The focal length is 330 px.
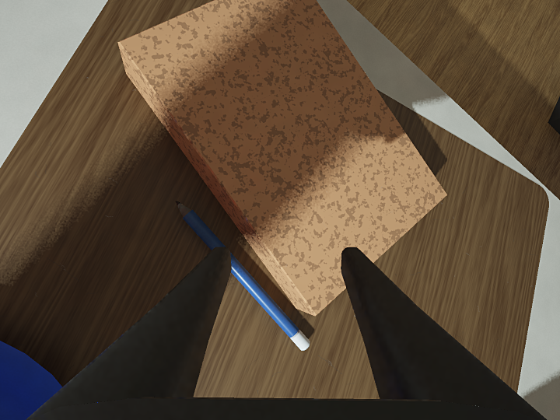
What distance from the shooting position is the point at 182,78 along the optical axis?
182 mm

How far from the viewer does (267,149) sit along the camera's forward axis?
0.625 ft

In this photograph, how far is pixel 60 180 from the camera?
7.34 inches

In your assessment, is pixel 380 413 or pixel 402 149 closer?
pixel 380 413

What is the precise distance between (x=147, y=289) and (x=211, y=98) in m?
0.115

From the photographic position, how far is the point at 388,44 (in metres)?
0.271

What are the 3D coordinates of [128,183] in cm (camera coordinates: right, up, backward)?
(-9.0, 1.6, -19.7)

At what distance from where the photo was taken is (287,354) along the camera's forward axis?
210mm

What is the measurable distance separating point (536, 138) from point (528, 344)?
1.533 m

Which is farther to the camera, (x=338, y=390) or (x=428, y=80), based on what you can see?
(x=428, y=80)

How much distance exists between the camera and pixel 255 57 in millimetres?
196

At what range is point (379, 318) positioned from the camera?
0.075 metres

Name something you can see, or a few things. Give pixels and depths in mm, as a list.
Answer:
- pen (246,279): 201 mm
- box (285,135): 195 mm

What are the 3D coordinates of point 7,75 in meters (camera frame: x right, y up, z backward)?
(-0.153, 0.075, -0.187)

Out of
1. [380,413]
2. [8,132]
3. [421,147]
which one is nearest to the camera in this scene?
[380,413]

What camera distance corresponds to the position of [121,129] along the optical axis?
200mm

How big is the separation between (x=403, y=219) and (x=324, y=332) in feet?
0.294

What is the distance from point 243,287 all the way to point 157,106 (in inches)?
4.67
